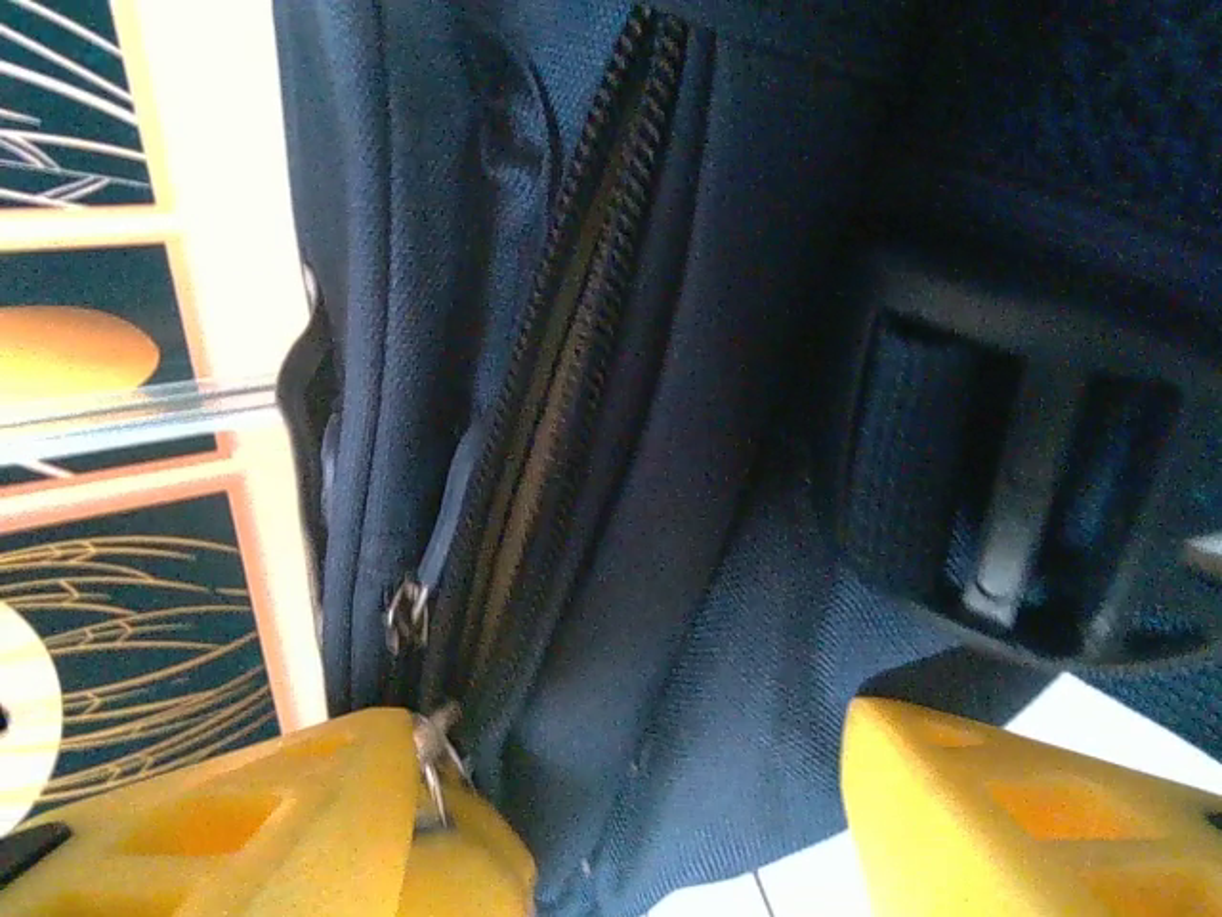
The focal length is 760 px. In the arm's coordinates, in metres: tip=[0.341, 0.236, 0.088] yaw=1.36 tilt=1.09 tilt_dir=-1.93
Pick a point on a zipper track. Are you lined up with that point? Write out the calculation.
Zipper track: at (524, 491)
Spot straight below the gripper: (713, 713)
Gap right in the image ≈ -0.010 m
Gap up in the image ≈ 0.032 m
Image right, in the arm's axes = (cos(yaw), sin(yaw)) = (cos(1.36), sin(1.36)) = (0.209, 0.978)
Image up, in the arm's axes = (-sin(yaw), cos(yaw)) = (-0.978, 0.209)
Move = gap right × image right + gap up × image up = -0.010 × (0.209, 0.978) + 0.032 × (-0.978, 0.209) = (-0.033, -0.003) m
Target = tip + move = (0.341, 0.236) + (-0.033, -0.003) = (0.308, 0.233) m
Length of the move = √((-0.033)² + (-0.003)²) = 0.033 m
Lined up (within 0.02 m)? 0.033 ≥ 0.02, so no
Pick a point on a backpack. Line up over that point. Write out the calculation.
Backpack: at (753, 377)
Spot straight below the gripper: (713, 713)
Gap right in the image ≈ 0.004 m
Gap up in the image ≈ 0.046 m
Image right, in the arm's axes = (cos(yaw), sin(yaw)) = (cos(1.36), sin(1.36)) = (0.209, 0.978)
Image up, in the arm's axes = (-sin(yaw), cos(yaw)) = (-0.978, 0.209)
Move = gap right × image right + gap up × image up = 0.004 × (0.209, 0.978) + 0.046 × (-0.978, 0.209) = (-0.044, 0.014) m
Target = tip + move = (0.341, 0.236) + (-0.044, 0.014) = (0.297, 0.250) m
Length of the move = √((-0.044)² + 0.014²) = 0.046 m
Lined up to begin with (within 0.02 m)? 0.046 ≥ 0.02, so no
